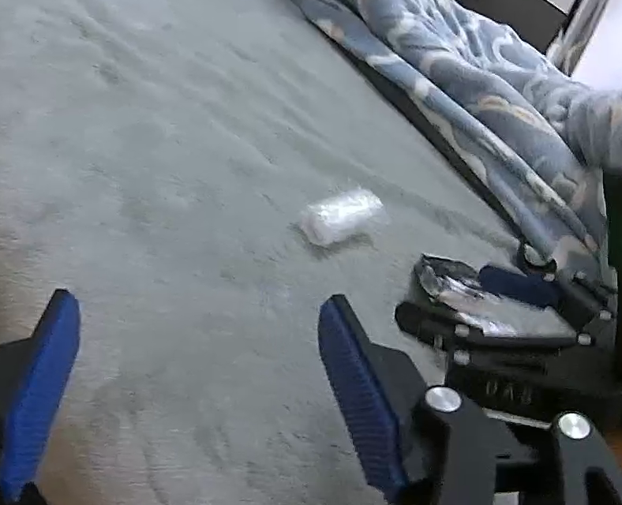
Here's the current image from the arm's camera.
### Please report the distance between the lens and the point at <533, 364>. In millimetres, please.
The distance from the camera to the point at <533, 364> is 184 mm.

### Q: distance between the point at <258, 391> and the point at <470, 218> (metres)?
From the point at <258, 391> to the point at <470, 218> it is 0.319 m.

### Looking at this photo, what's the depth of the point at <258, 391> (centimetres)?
Measured from the camera, the point at <258, 391> is 26.6 cm away.

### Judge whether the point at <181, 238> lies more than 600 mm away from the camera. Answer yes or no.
No.

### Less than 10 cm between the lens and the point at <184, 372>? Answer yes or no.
No.

